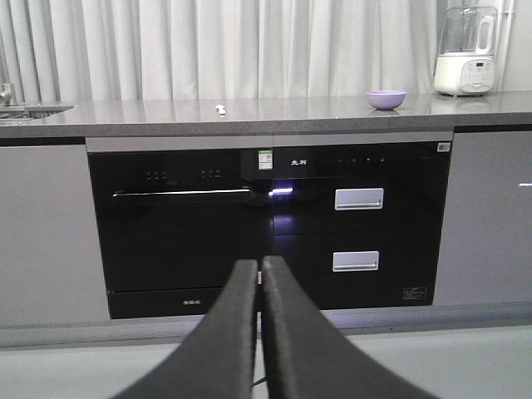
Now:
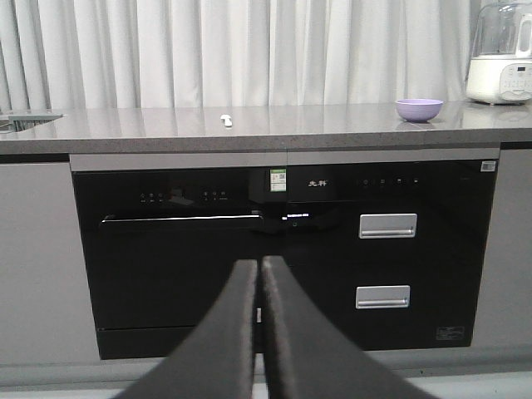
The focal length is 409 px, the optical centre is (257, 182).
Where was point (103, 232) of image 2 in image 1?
[114, 205]
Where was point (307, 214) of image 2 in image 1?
[291, 189]
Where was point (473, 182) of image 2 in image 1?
[431, 161]
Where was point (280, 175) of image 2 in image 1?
[267, 155]
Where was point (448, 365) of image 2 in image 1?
[414, 322]
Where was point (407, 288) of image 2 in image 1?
[377, 253]
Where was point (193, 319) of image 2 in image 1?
[192, 282]
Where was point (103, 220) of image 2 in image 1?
[114, 194]
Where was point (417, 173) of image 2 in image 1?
[383, 153]
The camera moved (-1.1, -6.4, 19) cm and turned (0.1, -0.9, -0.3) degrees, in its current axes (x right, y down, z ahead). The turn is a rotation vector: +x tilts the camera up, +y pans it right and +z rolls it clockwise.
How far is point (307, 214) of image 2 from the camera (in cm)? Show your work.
Match in image 1: (291, 189)
Lens distortion: small
Corrected for the turn = (291, 189) rotated by (-0.1, 0.9, 0.3) degrees = (297, 190)
Shift in y = 190 - 214 = -24 px
Pixels from centre = 190 - 182 = 8 px
Depth = (focal length * move down - pixels from centre * move ahead) / shift = (409 * (-6.4) - 8 * 19) / (-24) = (-2617.6 - 152) / (-24) = -2769.6 / (-24) = 115.4 cm
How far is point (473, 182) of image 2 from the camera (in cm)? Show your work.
Match in image 1: (431, 161)
Lens distortion: small
Corrected for the turn = (431, 161) rotated by (-0.1, 0.9, 0.3) degrees = (439, 163)
Shift in x = 439 - 473 = -34 px
Pixels from centre = 439 - 257 = 182 px
Depth = (focal length * move right - pixels from centre * move ahead) / shift = (409 * (-1.1) - 182 * 19) / (-34) = (-449.9 - 3458) / (-34) = -3907.9 / (-34) = 114.9 cm
